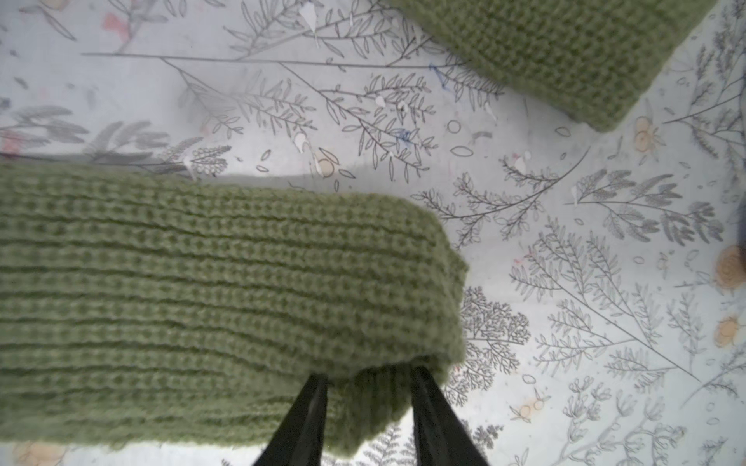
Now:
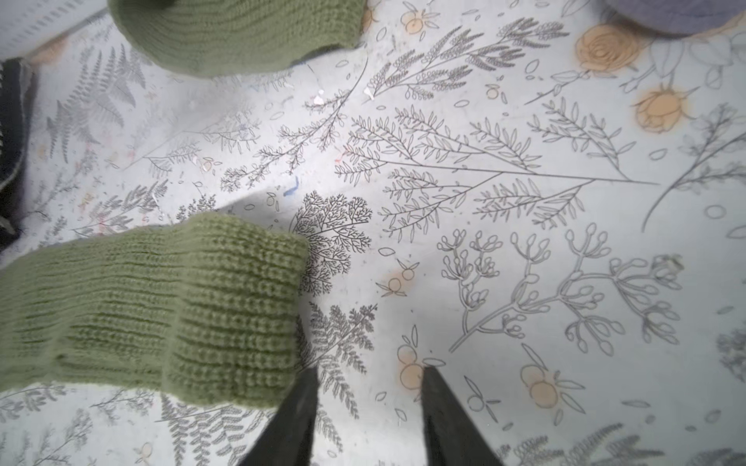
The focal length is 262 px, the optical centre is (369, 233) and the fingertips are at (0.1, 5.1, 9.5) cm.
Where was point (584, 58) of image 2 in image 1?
[718, 268]
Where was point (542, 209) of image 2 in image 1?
[643, 377]
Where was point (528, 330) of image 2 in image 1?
[598, 462]
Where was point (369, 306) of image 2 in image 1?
[496, 426]
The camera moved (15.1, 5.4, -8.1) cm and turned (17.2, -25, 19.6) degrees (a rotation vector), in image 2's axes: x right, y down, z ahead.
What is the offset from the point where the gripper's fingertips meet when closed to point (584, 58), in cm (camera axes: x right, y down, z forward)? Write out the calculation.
Match in image 1: (718, 268)
Lens distortion: small
Corrected for the turn = (718, 268) rotated by (-17.2, 25, -19.6) degrees = (1622, 93)
Shift in x = 1622 - 584 = 1038 px
Pixels from centre = 1622 - 369 = 1253 px
Depth = (focal length × move right - pixels from centre × move ahead) / shift = (262 × 15.1 - 1253 × (-8.1)) / 1038 = (3956.2 - (-10149.3)) / 1038 = 14105.5 / 1038 = 13.6 cm
Right of the camera ≈ 11.2 cm
Down from the camera ≈ -8.5 cm
Offset = (right, down, depth) - fingertips = (11.2, -8.5, 13.6) - (0.1, 5.1, 9.5) = (11.1, -13.6, 4.1) cm
Between the fingers? no
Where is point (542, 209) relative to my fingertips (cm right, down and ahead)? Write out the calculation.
Match in image 1: (643, 377)
Lens distortion: small
Corrected for the turn = (643, 377) rotated by (-17.2, 25, -19.6) degrees = (1689, 501)
Shift in x = 1689 - 542 = 1147 px
Pixels from centre = 1689 - 369 = 1320 px
Depth = (focal length × move right - pixels from centre × move ahead) / shift = (262 × 15.1 - 1320 × (-8.1)) / 1147 = (3956.2 - (-10692)) / 1147 = 14648.2 / 1147 = 12.8 cm
Right of the camera = (x - centre x) × depth / focal length = (542 - 369) × 12.8 / 262 = 8.5 cm
Down from the camera = (y - centre y) × depth / focal length = (209 - 233) × 12.8 / 262 = -1.2 cm
Offset = (right, down, depth) - fingertips = (8.5, -1.2, 12.8) - (0.1, 5.1, 9.5) = (8.4, -6.3, 3.3) cm
Between the fingers? no
